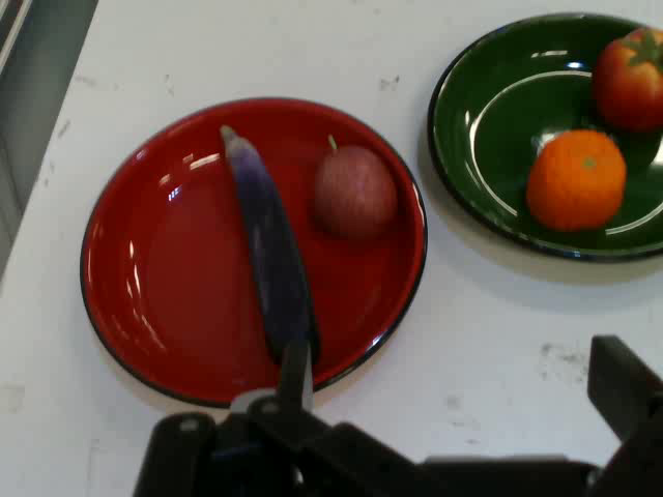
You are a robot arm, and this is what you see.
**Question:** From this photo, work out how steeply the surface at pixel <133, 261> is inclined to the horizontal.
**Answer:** 28 deg

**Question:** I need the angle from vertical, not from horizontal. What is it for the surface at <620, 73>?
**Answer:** 45 deg

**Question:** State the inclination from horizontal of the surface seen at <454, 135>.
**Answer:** 44 deg

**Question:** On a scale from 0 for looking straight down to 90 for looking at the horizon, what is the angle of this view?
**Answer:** 28 deg

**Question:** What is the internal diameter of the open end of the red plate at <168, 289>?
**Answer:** 23.0 cm

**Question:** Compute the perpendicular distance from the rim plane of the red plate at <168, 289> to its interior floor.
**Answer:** 3.4 cm

